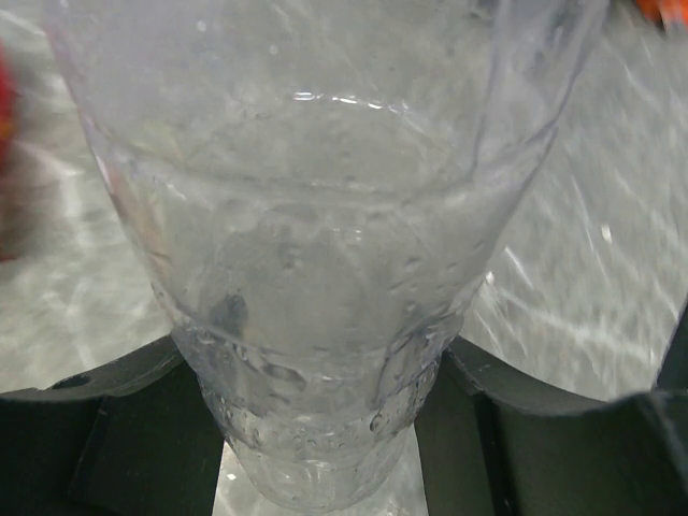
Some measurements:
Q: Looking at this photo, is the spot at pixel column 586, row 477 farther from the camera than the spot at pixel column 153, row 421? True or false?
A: false
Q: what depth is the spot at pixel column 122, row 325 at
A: approx. 28.1 cm
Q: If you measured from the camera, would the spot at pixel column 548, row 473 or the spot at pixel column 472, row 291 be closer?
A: the spot at pixel column 548, row 473
